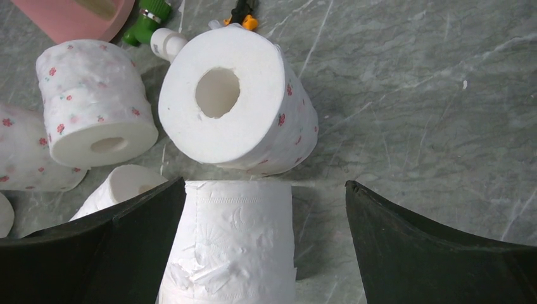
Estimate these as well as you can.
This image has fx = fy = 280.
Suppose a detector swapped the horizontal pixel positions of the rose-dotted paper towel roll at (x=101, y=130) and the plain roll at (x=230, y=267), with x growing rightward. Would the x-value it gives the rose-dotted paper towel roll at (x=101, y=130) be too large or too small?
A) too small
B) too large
B
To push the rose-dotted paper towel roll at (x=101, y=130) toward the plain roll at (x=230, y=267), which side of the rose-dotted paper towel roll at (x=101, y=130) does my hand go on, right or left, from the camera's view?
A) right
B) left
B
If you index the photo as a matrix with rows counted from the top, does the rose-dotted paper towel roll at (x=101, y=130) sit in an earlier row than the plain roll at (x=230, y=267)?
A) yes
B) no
A
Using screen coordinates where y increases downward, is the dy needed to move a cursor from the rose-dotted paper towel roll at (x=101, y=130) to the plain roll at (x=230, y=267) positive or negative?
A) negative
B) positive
B
